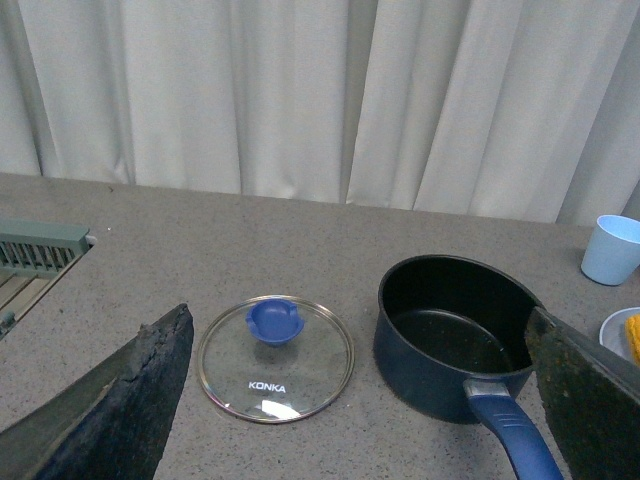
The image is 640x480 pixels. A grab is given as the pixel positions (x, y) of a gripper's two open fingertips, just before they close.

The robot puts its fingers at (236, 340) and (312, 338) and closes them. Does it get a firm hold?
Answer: Yes

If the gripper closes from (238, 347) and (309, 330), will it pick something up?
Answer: Yes

